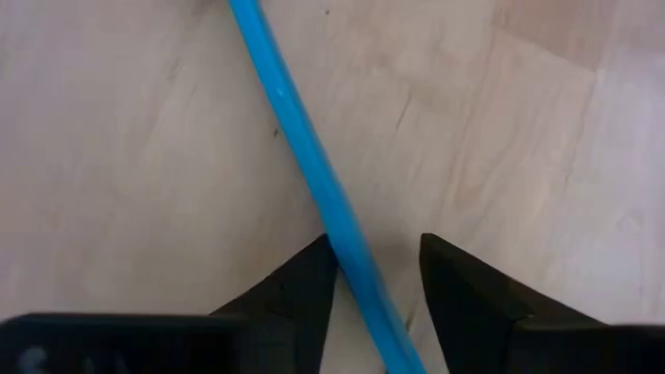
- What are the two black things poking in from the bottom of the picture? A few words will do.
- the gripper's fingers
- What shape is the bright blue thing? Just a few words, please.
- long, thin and straight
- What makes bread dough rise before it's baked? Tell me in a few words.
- gas made by yeast
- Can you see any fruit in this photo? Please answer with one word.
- No
- Tell me how far the end effector's fingertips are from the spot @ (x=311, y=165). (Unit: cm)
- 3.4 cm
